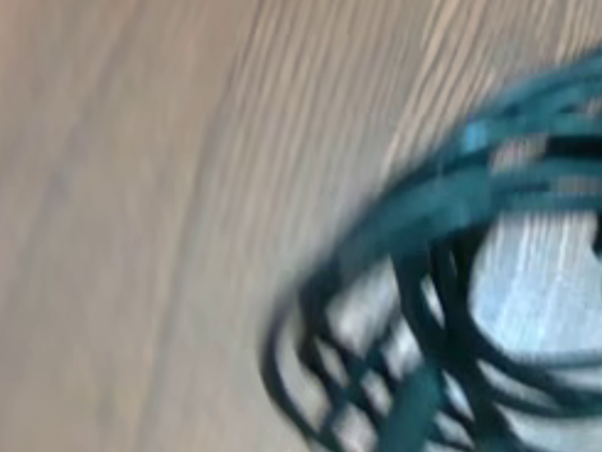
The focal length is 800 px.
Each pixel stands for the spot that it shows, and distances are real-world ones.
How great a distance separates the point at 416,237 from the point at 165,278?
0.367m

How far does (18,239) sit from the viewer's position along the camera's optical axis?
542mm

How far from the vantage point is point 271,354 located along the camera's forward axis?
1.461 ft

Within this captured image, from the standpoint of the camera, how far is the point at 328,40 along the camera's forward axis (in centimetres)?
49.4

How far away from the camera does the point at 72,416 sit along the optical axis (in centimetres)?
48.5

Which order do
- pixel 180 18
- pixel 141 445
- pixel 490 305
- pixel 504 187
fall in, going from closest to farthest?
pixel 504 187
pixel 490 305
pixel 141 445
pixel 180 18

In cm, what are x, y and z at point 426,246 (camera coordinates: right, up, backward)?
(2.2, -0.4, -13.6)

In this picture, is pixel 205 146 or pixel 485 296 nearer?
pixel 485 296

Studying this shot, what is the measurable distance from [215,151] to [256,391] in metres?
0.150

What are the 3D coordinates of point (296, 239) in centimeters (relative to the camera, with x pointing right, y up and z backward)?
(-0.1, -0.8, -46.1)

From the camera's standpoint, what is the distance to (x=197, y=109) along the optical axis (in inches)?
20.38

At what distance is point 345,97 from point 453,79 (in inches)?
2.58

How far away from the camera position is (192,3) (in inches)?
21.51

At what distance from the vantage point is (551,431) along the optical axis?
1.215 feet

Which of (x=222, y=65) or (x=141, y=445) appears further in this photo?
(x=222, y=65)

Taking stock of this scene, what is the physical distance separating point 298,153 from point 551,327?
0.181m

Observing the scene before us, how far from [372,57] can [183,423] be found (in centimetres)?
23.4

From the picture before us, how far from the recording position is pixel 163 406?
46.3 cm

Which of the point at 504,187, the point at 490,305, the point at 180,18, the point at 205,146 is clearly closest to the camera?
the point at 504,187

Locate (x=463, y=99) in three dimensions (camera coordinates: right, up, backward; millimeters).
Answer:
(92, 72, -444)

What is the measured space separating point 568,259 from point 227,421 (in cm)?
20.2

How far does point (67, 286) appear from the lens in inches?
20.29
